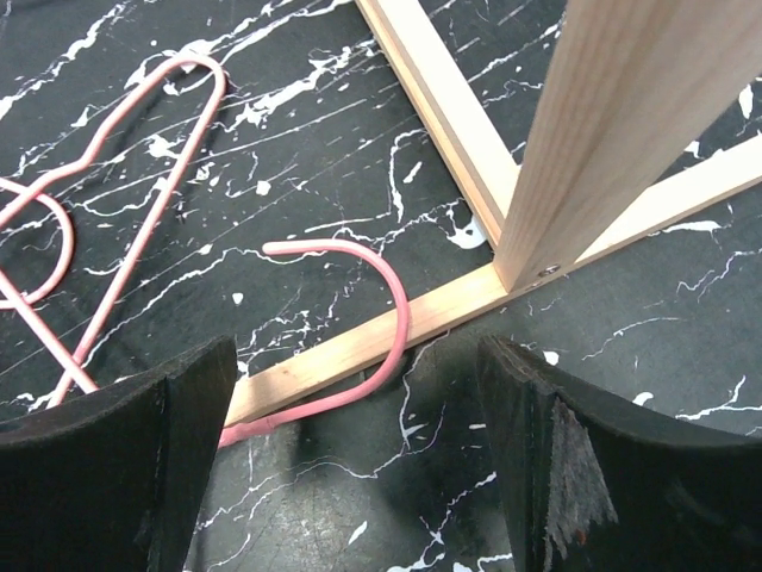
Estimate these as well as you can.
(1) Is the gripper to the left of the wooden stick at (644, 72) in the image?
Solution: Yes.
